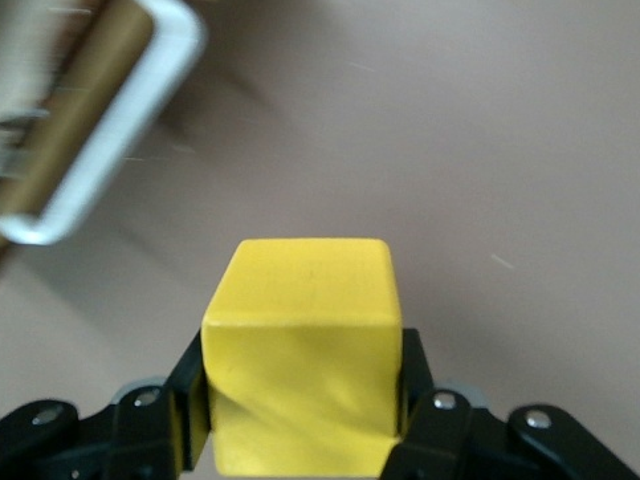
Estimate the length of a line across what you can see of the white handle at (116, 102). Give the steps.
Actual size ≈ 16.6 cm
Edge pixels: (30, 243), (179, 0)
Apparent size = √((179 − 30)² + (243 − 0)²) = 285 px
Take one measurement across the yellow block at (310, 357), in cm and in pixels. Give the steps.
Actual size ≈ 5.0 cm
Edge pixels: (203, 357), (400, 357)
Apparent size = 400 − 203 = 197 px
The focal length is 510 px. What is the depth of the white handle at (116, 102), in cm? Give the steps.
Depth = focal length × actual size ÷ apparent size = 510 × 16.6 ÷ 285 = 29.7 cm
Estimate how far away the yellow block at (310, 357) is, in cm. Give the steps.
Depth = focal length × actual size ÷ apparent size = 510 × 5.0 ÷ 197 = 12.9 cm
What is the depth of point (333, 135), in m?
0.41
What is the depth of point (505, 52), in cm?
38.5
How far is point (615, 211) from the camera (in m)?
0.38
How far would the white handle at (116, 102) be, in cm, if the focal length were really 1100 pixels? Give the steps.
Depth = focal length × actual size ÷ apparent size = 1100 × 16.6 ÷ 285 = 64.1 cm
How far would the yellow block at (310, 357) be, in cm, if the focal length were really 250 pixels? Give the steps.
Depth = focal length × actual size ÷ apparent size = 250 × 5.0 ÷ 197 = 6.3 cm
